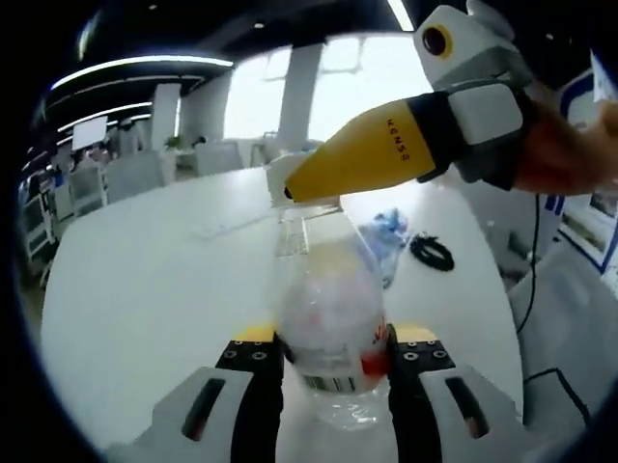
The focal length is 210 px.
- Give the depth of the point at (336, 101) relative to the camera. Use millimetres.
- 2353 mm
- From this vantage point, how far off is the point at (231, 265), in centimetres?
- 29.9 cm
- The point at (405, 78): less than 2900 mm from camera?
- Yes
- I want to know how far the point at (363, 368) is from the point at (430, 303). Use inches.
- 9.4 in
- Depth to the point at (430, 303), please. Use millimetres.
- 274 mm
